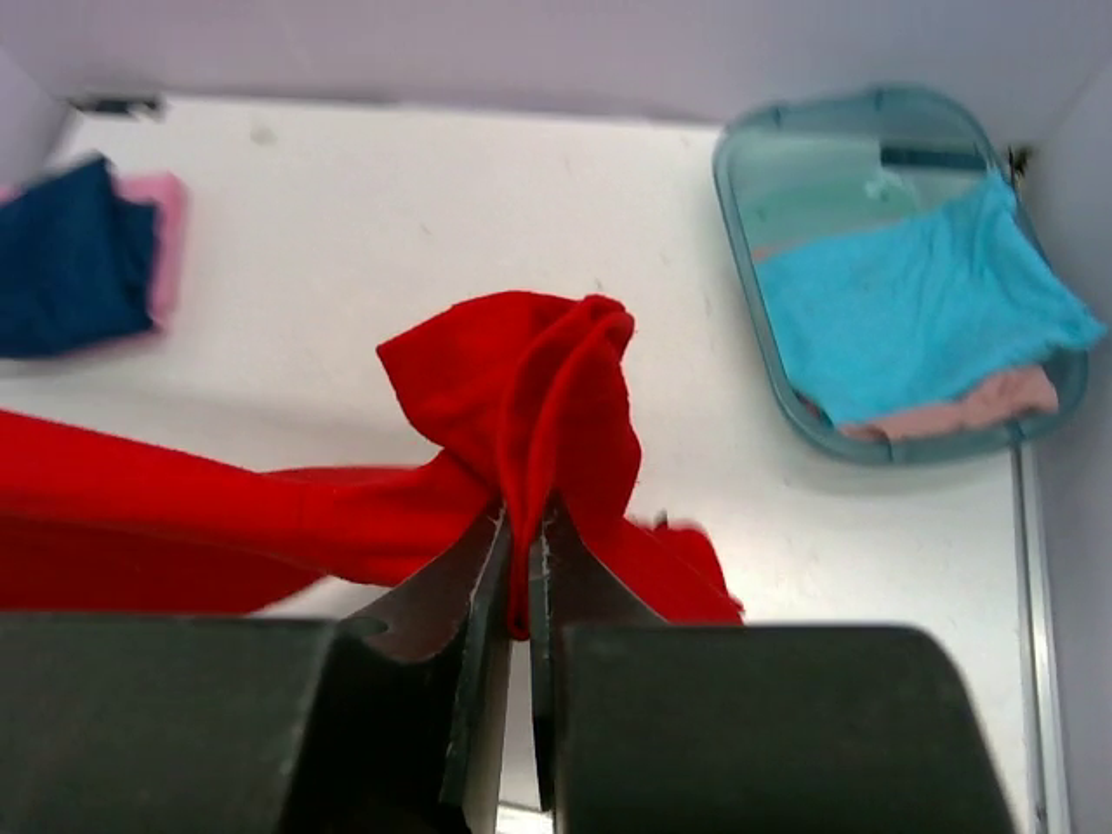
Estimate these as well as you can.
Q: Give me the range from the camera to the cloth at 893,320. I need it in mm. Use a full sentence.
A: The range from the camera to the cloth at 893,320 is 615 millimetres.
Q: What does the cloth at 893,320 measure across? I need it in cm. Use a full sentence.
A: Edge to edge, the cloth at 893,320 spans 22.1 centimetres.
